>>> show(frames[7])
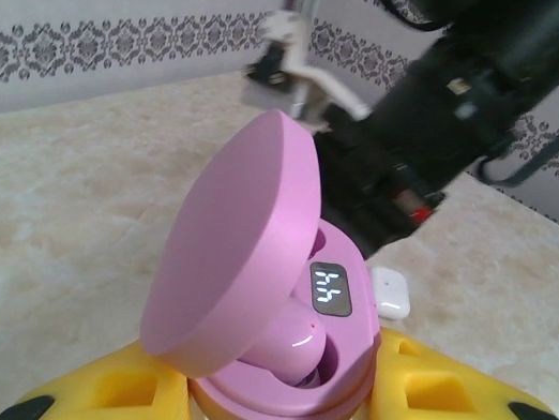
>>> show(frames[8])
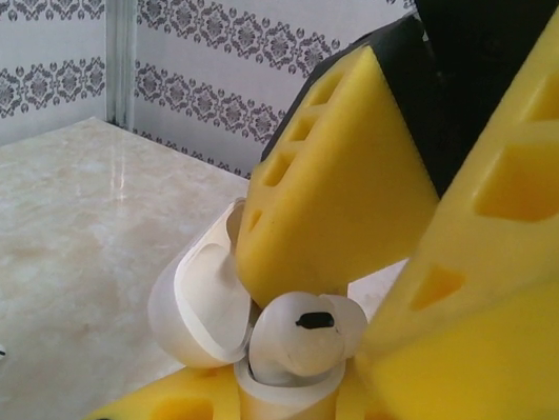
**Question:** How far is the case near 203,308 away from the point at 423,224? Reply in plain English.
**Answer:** Measured in 3D, the distance from the case near 203,308 to the point at 423,224 is 2.5 in.

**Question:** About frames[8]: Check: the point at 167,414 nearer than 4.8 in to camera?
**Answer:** Yes

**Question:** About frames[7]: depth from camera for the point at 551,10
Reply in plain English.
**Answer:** The point at 551,10 sits 6.6 in from the camera.

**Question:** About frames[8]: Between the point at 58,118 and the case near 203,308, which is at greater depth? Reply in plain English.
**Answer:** For the point at 58,118 versus the case near 203,308, the deeper object is the point at 58,118.

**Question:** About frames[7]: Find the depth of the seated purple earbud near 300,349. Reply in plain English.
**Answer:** The z-distance from the camera to the seated purple earbud near 300,349 is 2.9 in.

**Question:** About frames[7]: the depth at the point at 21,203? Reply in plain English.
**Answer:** The point at 21,203 appears at a camera distance of 16.7 in.

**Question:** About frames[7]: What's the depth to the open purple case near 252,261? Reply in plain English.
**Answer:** From where the picture was taken, the open purple case near 252,261 is about 2.2 in away.

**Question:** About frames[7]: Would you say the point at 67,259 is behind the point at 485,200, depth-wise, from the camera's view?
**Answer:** No

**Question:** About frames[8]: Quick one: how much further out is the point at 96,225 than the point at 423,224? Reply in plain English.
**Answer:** Behind the point at 423,224, at a greater camera distance, sits the point at 96,225, by 15.8 in.

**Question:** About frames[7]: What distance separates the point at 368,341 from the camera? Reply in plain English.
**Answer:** From where the picture was taken, the point at 368,341 is about 3.2 in away.

